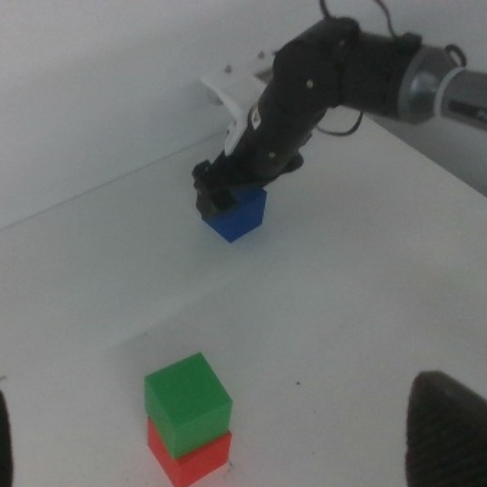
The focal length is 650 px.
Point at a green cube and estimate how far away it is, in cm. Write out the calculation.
Location: (189, 402)
Edges: (169, 366), (207, 442)
Apparent size = √((207 - 169)² + (442 - 366)²) = 85 px
Actual size ≈ 6.7 cm
Depth = focal length · actual size / apparent size = 650 · 6.7 / 85 = 51.2 cm
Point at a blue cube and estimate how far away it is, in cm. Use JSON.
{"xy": [237, 222], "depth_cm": 72.6}
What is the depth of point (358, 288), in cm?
69.9
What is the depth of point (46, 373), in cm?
63.0
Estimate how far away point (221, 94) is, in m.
0.627
